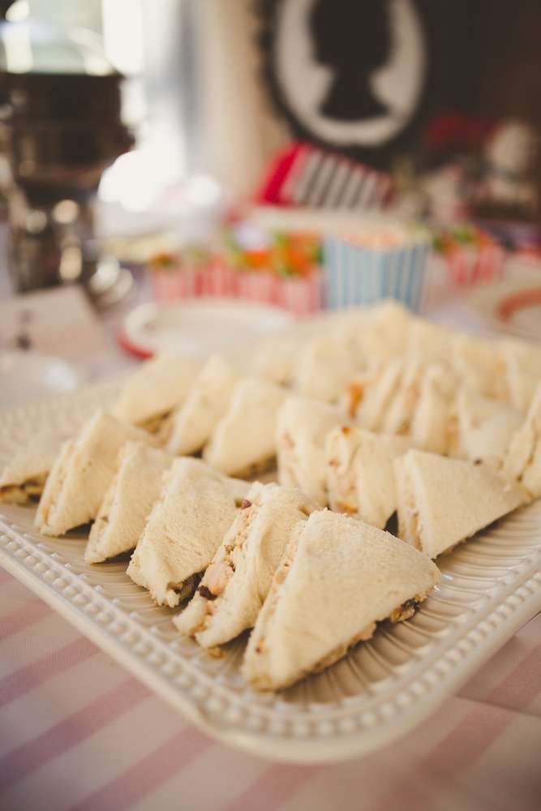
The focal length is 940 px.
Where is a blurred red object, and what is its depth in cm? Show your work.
Location: (323, 181)
Endpoints: (266, 176), (392, 187)
Span in the image = sqrt((392 - 266)^2 + (187 - 176)^2) = 126 px
Actual span ≈ 13.7 cm
Distance = focal length * actual span / span in the image = 940 * 13.7 / 126 = 102.2 cm
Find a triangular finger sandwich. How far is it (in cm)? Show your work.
Location: (332, 596)
Endpoints: (242, 672), (401, 541)
Span in the image = sqrt((401 - 242)^2 + (672 - 541)^2) = 206 px
Actual span ≈ 7.1 cm
Distance = focal length * actual span / span in the image = 940 * 7.1 / 206 = 32.4 cm
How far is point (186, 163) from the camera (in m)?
1.402
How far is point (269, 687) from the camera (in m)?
0.311
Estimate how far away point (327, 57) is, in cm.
132.7
